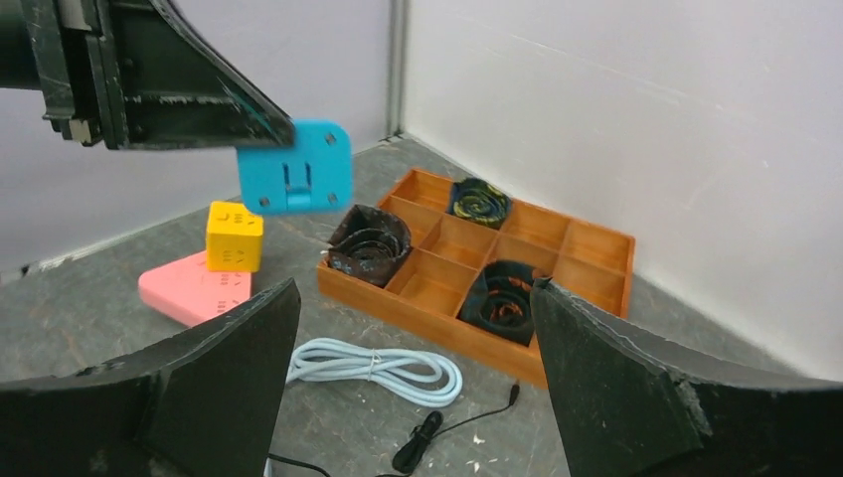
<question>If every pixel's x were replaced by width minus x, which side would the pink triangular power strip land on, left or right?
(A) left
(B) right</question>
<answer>B</answer>
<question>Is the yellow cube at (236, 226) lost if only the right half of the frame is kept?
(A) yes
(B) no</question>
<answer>A</answer>
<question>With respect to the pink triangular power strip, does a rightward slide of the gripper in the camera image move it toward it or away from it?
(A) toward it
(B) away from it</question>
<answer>B</answer>
